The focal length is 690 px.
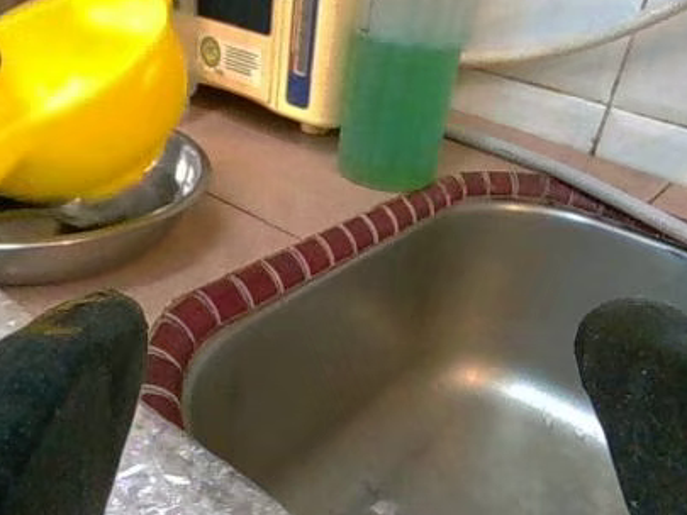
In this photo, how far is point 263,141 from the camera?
1.440 ft

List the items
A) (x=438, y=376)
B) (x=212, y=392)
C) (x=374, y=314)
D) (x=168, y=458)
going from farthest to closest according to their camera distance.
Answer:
1. (x=438, y=376)
2. (x=374, y=314)
3. (x=212, y=392)
4. (x=168, y=458)

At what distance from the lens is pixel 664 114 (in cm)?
46.7

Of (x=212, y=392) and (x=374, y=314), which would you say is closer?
(x=212, y=392)

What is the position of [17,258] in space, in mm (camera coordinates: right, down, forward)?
(-120, 0, 246)

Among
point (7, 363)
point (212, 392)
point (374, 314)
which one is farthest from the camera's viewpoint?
point (374, 314)

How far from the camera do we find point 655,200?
443 millimetres

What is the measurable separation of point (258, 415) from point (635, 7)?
35.5 centimetres

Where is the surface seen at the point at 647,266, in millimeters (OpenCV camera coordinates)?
(178, 6, 413)

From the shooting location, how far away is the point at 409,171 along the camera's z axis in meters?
0.40

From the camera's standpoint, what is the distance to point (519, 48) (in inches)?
19.94

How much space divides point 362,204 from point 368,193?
0.050 ft

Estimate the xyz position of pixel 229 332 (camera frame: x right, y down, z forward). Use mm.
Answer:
(-47, 31, 281)

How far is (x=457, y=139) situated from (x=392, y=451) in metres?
0.22

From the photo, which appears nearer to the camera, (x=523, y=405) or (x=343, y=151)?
(x=343, y=151)

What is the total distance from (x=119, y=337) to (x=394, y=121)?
31.1cm

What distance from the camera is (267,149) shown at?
426mm

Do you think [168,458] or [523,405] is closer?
[168,458]

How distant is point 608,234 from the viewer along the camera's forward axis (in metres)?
0.42

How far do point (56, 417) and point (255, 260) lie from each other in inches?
9.85

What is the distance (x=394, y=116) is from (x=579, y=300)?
172mm

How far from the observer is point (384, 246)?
370 millimetres

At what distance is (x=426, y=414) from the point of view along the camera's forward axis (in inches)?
17.58
